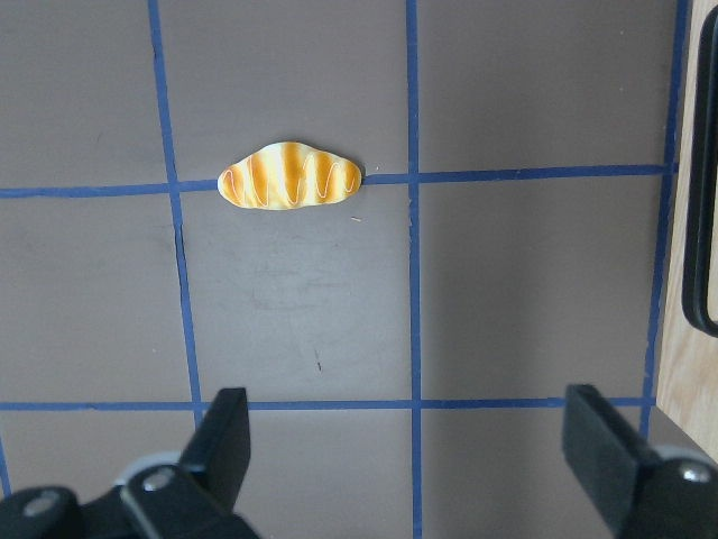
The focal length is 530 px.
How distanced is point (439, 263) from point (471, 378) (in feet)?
0.43

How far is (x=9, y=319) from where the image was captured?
56.7cm

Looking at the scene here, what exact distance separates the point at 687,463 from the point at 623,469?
0.01 metres

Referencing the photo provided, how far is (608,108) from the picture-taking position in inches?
19.11

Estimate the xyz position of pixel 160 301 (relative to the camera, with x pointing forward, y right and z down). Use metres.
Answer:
(0.552, -0.218, 0.035)

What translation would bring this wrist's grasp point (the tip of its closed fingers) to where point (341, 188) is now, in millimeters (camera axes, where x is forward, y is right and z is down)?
(332, -36, -113)

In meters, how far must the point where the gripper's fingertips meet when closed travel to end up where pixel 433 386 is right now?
0.41

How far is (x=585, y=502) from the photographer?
22.73 inches

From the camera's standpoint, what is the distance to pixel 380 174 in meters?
0.51

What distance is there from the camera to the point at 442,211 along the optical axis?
0.52m

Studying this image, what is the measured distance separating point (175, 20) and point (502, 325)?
43.2cm

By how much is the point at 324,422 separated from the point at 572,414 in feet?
1.53

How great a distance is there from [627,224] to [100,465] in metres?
0.63

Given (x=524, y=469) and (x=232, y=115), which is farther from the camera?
(x=524, y=469)

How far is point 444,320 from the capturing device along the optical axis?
540 mm

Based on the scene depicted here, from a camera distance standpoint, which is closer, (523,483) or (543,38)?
(543,38)

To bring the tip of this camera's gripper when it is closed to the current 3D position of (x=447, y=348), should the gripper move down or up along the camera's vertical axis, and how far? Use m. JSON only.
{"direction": "down", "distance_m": 0.046}

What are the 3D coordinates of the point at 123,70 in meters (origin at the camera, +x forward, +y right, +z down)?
(0.502, -0.234, -0.189)

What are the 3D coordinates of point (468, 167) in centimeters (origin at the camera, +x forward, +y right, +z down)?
(50.5, 9.6, -9.6)

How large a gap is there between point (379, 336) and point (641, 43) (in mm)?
368

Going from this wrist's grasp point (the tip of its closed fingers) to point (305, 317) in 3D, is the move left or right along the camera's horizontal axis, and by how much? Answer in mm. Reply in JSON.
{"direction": "left", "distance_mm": 77}

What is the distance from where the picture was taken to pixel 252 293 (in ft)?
1.79

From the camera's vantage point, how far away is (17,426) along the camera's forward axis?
1.953ft

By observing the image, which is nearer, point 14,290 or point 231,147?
point 231,147

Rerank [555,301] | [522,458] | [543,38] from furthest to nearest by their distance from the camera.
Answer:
[522,458] > [555,301] > [543,38]

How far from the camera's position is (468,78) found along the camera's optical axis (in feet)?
1.60

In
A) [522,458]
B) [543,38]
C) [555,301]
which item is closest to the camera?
[543,38]
